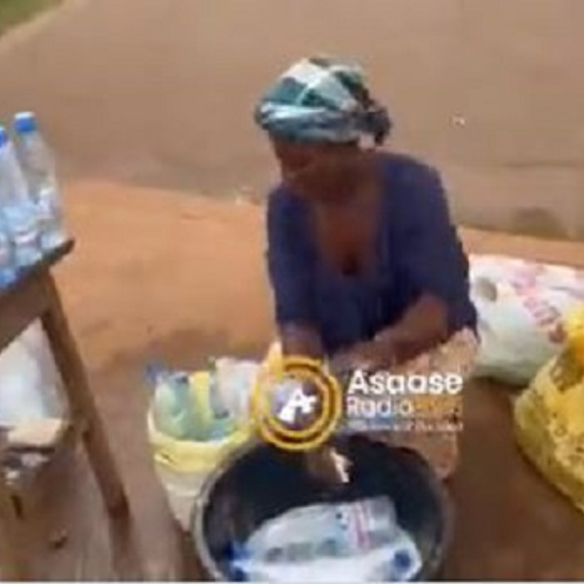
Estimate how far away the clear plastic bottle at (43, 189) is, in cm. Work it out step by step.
Opposite edges: (24, 110), (59, 244)
Physical span ≈ 18.9 cm
Apparent span = √((59 - 24)² + (244 - 110)²) = 138 px
Focal length ≈ 1660 px
Depth = focal length · physical span / apparent span = 1660 · 18.9 / 138 = 227.3 cm
